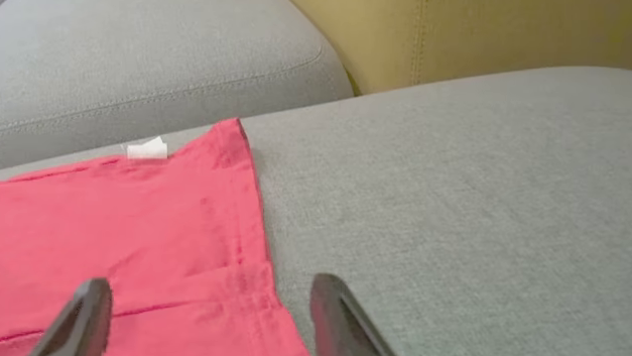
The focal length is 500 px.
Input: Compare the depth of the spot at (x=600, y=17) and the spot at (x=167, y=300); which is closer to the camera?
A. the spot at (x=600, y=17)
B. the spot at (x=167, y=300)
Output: B
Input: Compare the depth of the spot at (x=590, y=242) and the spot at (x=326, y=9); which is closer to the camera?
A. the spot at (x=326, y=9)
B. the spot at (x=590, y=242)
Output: B
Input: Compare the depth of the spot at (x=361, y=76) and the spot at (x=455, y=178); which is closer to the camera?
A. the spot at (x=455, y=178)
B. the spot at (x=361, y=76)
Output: A
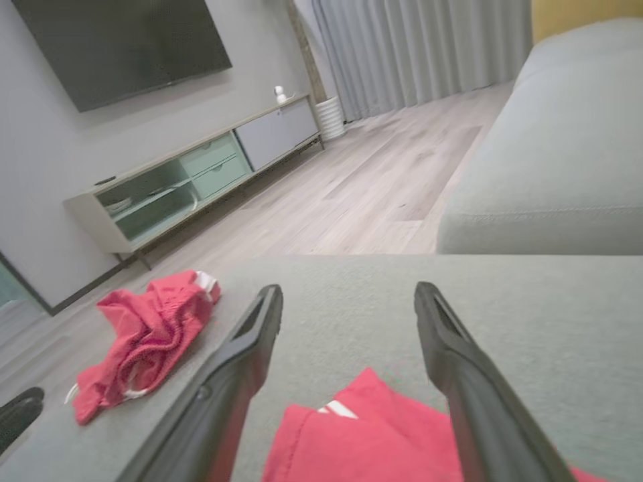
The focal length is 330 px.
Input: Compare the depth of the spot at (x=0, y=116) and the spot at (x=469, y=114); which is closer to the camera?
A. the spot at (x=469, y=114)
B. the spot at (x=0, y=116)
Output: B
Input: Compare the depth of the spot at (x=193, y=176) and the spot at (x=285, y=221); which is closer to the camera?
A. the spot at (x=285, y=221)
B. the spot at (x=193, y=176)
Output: A
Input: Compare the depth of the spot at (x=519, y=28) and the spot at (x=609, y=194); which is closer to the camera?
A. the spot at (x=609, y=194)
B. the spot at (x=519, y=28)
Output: A
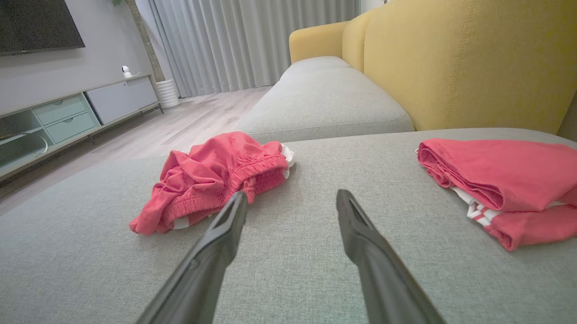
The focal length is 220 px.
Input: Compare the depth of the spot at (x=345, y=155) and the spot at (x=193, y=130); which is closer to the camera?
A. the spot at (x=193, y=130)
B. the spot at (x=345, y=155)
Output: B
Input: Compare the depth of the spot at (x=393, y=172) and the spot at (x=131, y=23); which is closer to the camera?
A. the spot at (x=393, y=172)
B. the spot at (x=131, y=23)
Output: A
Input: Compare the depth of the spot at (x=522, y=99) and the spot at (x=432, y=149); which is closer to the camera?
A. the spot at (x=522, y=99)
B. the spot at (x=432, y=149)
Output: B
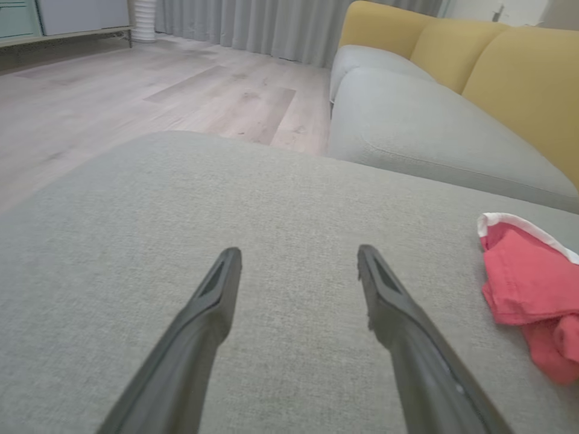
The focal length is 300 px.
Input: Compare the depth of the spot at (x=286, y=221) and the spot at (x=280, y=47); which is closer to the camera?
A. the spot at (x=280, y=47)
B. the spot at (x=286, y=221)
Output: B
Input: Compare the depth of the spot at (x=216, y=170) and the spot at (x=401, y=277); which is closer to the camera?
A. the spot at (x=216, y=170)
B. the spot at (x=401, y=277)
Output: B
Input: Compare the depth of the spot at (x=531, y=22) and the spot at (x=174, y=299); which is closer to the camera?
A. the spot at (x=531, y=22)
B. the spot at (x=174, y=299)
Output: B
